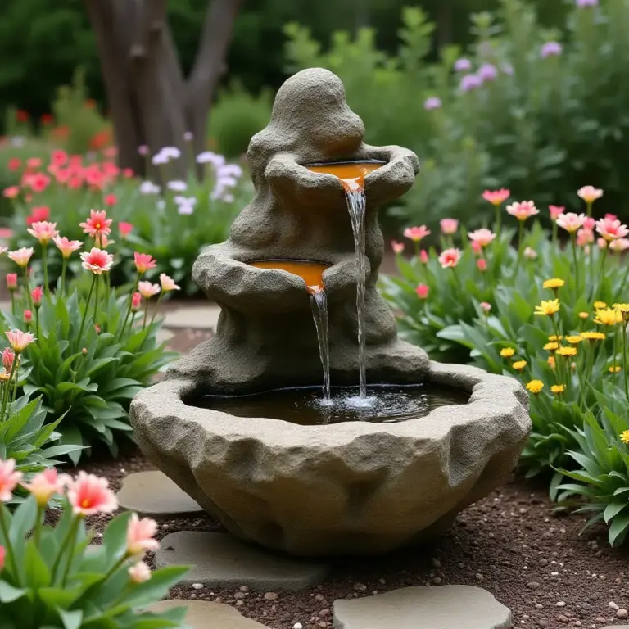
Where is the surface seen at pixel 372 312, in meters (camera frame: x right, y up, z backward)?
(0.23, 0.01, -3.71)

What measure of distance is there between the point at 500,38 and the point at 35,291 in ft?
27.0

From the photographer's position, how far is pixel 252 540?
3.28 m

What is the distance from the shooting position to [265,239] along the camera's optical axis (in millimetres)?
3598

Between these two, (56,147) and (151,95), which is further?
(56,147)

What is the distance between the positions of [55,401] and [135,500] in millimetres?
559

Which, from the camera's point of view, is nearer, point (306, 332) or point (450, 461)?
point (450, 461)

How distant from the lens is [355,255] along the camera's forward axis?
3.55 metres

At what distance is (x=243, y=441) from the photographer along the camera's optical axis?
284 cm

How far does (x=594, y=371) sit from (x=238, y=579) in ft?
6.24

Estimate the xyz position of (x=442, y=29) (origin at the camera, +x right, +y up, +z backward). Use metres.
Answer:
(3.45, 7.66, -25.12)

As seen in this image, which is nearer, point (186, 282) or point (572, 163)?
point (186, 282)

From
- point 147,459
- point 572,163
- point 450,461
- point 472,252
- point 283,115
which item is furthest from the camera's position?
point 572,163

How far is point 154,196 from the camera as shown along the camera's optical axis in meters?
8.93

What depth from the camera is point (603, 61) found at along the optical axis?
9438mm

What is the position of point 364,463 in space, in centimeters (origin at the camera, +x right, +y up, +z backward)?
(15, -44, -278)

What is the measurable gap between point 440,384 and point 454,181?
18.6 ft

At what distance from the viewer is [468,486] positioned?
10.0 ft

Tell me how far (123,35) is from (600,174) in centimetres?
514

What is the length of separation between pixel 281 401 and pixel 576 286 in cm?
176

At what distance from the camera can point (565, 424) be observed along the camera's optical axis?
12.9 feet

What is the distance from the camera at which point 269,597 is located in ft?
9.86

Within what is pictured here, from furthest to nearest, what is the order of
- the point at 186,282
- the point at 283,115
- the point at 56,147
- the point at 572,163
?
1. the point at 56,147
2. the point at 572,163
3. the point at 186,282
4. the point at 283,115
